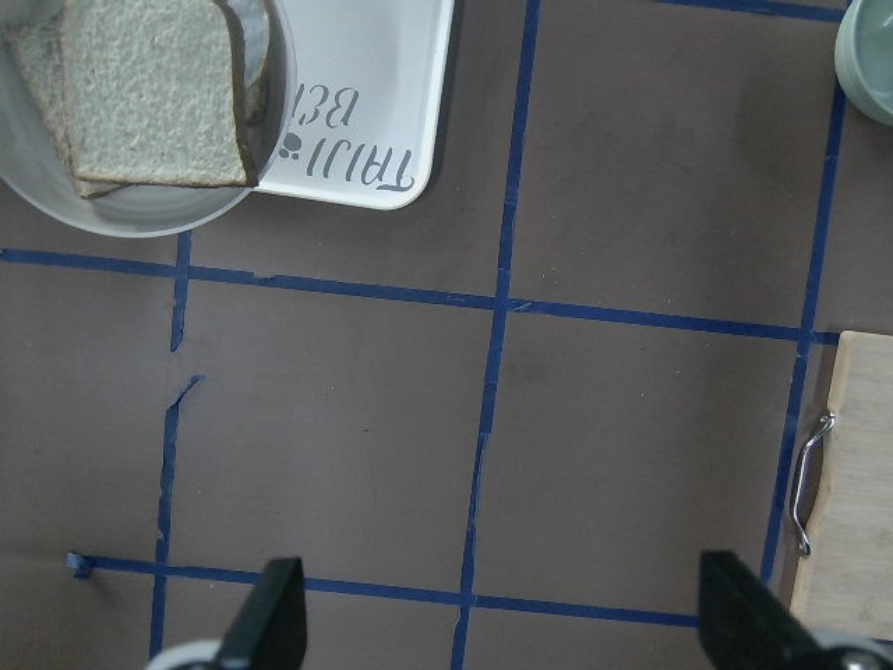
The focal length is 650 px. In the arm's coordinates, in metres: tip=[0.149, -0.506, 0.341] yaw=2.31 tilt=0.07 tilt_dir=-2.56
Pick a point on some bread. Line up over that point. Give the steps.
Bread: pixel (154, 69)
Where the gripper would land: (464, 399)
Gap right in the picture: about -0.163 m
Gap up in the picture: about 0.197 m
Picture right, in the arm's axes = (cos(yaw), sin(yaw)) = (cos(2.31), sin(2.31)) = (-0.674, 0.739)
Picture up, in the arm's axes = (-sin(yaw), cos(yaw)) = (-0.739, -0.674)
Move = gap right * picture right + gap up * picture up = -0.163 * (-0.674, 0.739) + 0.197 * (-0.739, -0.674) = (-0.036, -0.253) m
Goal = tip + move = (0.149, -0.506) + (-0.036, -0.253) = (0.113, -0.759) m
Distance to move = sqrt((-0.036)^2 + (-0.253)^2) = 0.256 m
Lined up to begin with (within 0.02 m)? 0.256 >= 0.02, so no
